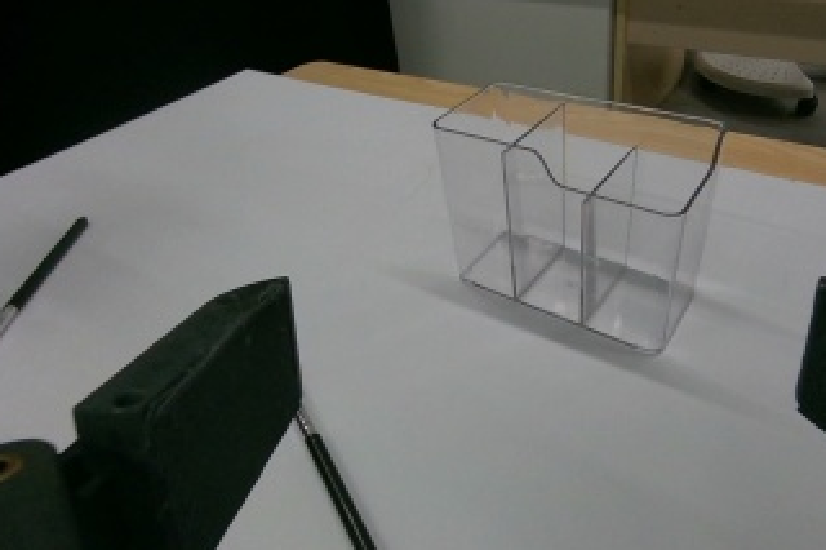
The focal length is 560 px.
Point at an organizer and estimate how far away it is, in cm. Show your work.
Location: (579, 174)
Edges: (546, 310), (584, 99)
Apparent span = √((584 − 546)² + (310 − 99)²) = 214 px
Actual span ≈ 11.2 cm
Distance = focal length × actual span / apparent span = 560 × 11.2 / 214 = 29.3 cm
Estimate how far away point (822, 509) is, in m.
0.214
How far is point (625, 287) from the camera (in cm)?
26.3
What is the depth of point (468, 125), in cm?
29.2
